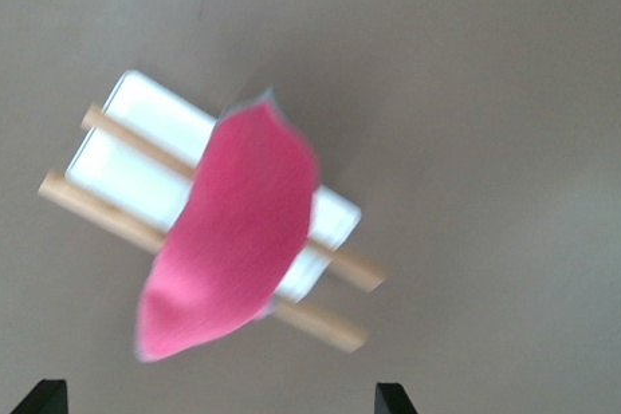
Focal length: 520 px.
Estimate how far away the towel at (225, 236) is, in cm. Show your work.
Actual span: about 7.3 cm
Endpoints: (180, 216), (289, 265)
Span in the image = sqrt((289 - 180)^2 + (265 - 216)^2) = 120 px
Distance = focal length * actual span / span in the image = 520 * 7.3 / 120 = 31.6 cm
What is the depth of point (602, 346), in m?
0.544
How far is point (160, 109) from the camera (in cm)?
42.3
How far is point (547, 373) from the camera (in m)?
0.545
